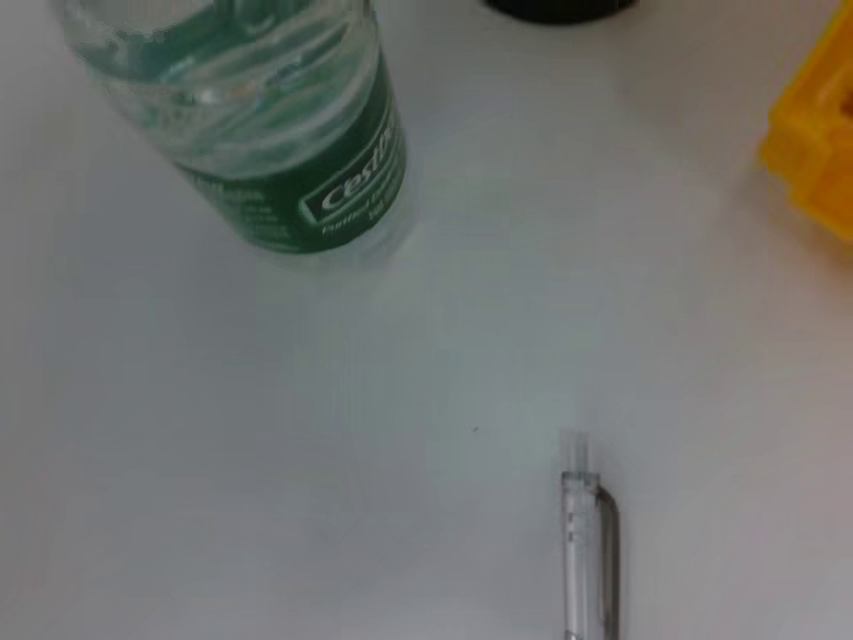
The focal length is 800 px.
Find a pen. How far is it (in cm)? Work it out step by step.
Location: (589, 559)
Edges: (562, 537), (620, 536)
Apparent size = √((620 − 562)² + (537 − 536)²) = 58 px
Real size ≈ 1.7 cm
Depth = focal length × real size / apparent size = 800 × 1.7 / 58 = 23.4 cm
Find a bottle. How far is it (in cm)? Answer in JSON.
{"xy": [265, 119], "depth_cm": 16.9}
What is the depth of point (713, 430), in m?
0.242
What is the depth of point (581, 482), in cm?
24.1
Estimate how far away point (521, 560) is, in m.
0.238
